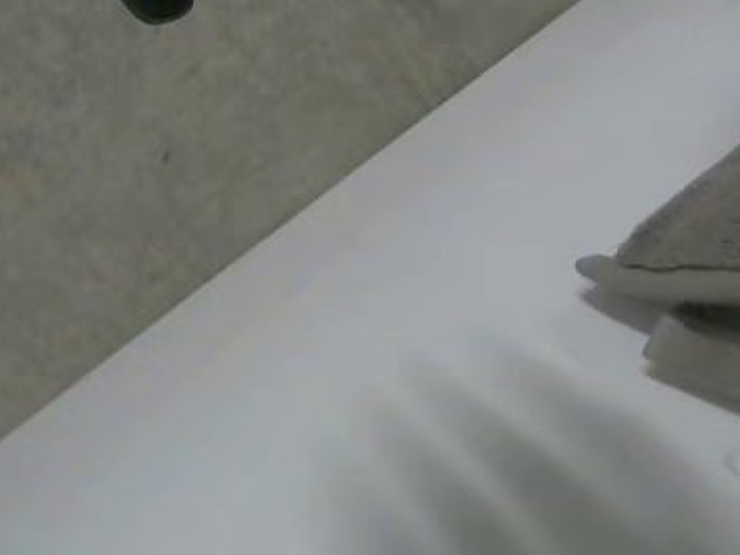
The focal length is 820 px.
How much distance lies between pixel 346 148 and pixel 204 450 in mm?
336

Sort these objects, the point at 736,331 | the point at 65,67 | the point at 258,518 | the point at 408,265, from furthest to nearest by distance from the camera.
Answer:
the point at 65,67 → the point at 408,265 → the point at 258,518 → the point at 736,331

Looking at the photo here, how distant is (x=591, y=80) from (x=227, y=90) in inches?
11.54

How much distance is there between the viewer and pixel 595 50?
1.911 ft

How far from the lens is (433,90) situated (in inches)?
28.19

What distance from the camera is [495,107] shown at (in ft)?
2.02

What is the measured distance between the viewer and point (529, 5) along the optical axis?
2.378ft

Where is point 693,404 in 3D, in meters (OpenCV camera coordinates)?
(0.100, 0.040, 0.245)

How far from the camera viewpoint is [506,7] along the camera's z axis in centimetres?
71.9

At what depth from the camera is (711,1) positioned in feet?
1.70

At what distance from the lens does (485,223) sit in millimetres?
452

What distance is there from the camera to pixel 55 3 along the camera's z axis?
24.18 inches

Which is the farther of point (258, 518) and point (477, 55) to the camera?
point (477, 55)

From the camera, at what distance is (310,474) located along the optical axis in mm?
356

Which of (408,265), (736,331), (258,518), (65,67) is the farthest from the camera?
(65,67)

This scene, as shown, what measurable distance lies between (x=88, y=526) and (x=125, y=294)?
10.17 inches

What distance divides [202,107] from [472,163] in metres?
0.24

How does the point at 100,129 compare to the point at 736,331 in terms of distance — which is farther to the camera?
the point at 100,129

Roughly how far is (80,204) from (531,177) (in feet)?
1.20

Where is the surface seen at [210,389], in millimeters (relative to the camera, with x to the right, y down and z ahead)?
(-91, 65, 498)

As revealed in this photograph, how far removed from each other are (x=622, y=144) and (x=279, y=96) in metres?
0.34

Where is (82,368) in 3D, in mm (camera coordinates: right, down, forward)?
(-222, 70, 680)

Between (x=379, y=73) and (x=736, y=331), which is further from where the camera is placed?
(x=379, y=73)
